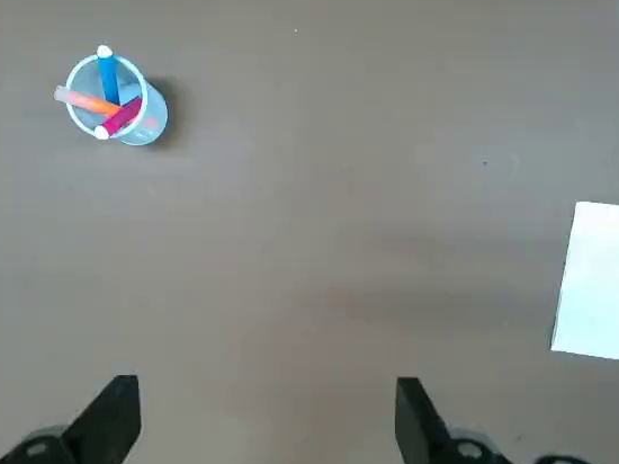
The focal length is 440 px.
### what depth is the surface at column 195, row 302 at
Give it in mm.
593 mm

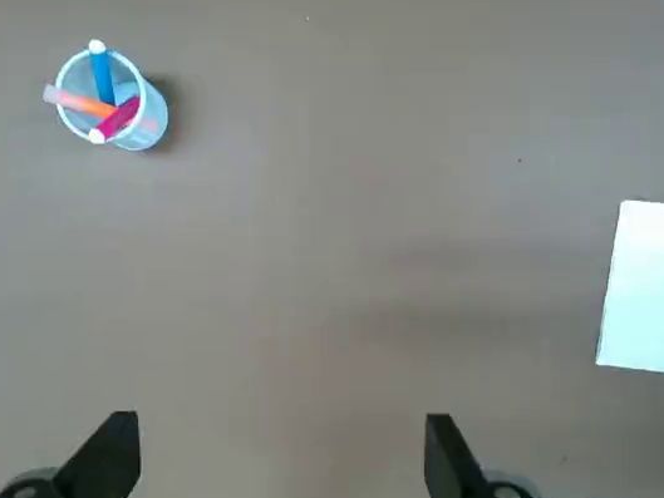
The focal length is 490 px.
### what depth is the pen cup at column 106, row 99 at
Give it in mm.
510 mm

